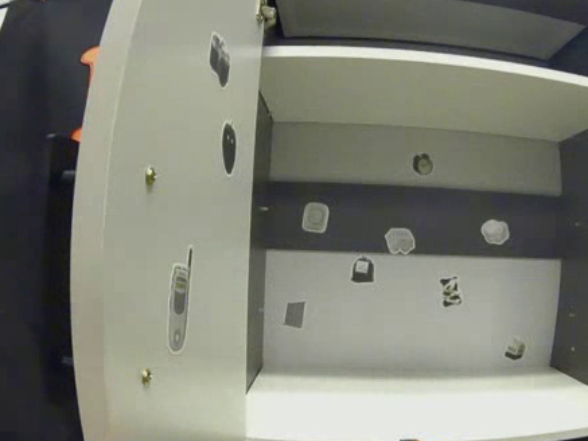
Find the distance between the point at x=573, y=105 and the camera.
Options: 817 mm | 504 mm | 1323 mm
504 mm
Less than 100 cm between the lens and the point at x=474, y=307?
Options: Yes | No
Yes
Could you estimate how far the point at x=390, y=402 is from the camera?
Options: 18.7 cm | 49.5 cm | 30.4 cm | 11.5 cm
49.5 cm
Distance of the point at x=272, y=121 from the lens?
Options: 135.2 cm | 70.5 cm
70.5 cm
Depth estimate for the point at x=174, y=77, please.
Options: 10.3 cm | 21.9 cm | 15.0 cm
21.9 cm
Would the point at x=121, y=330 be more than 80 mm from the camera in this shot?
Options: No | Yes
Yes
